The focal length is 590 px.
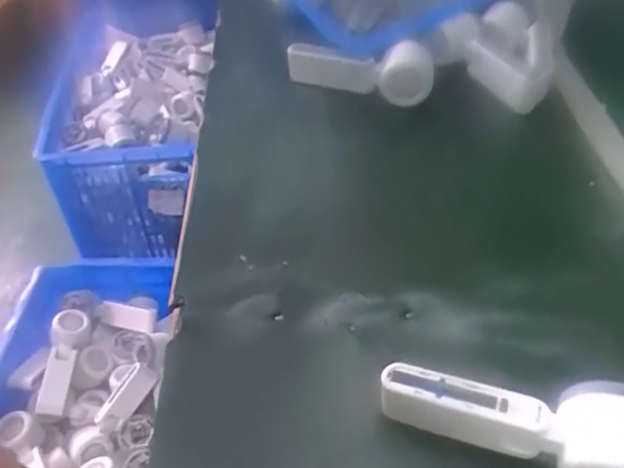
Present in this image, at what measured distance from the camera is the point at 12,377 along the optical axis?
2.723 feet

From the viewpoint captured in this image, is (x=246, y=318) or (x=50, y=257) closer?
(x=246, y=318)

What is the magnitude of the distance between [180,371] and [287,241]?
0.904 feet

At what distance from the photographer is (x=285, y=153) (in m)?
0.62

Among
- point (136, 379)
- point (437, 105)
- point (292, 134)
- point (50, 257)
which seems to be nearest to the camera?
point (292, 134)

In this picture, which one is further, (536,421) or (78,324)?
(78,324)

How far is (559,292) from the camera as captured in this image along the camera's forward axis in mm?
500

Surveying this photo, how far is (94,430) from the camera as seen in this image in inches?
32.05

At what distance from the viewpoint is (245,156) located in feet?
1.92

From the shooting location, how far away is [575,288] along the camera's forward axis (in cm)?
50.1

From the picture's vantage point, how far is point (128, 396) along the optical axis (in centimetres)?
82.7

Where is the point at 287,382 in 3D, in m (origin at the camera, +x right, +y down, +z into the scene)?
(-0.017, 0.105, 0.416)

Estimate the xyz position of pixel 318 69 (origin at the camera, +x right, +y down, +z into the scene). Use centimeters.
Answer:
(0.7, -18.0, 64.4)

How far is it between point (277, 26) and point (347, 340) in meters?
0.41

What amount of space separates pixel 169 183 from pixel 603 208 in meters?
0.71

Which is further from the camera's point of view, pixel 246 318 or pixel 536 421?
pixel 246 318

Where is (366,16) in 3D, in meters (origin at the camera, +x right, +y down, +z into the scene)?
(0.058, -0.231, 0.624)

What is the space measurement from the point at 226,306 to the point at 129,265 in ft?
1.57

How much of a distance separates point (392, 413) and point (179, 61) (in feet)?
2.79

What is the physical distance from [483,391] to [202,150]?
338 millimetres

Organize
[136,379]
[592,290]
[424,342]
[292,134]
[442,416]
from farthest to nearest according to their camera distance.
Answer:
[136,379]
[292,134]
[592,290]
[424,342]
[442,416]

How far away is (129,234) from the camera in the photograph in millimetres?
1143

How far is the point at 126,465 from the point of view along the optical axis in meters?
0.79
